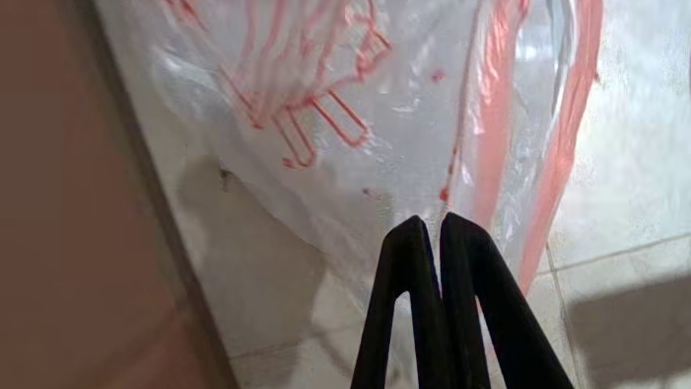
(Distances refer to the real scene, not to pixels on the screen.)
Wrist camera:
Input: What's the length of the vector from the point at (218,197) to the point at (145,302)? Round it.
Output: 0.12 m.
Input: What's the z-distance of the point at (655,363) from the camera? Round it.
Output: 0.54 m.
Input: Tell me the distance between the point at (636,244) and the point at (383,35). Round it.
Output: 0.28 m.
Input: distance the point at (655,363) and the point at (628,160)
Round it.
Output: 0.18 m.
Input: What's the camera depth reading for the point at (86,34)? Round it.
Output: 0.52 m.
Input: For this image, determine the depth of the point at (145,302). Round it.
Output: 0.48 m.
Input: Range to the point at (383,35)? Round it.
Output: 0.43 m.
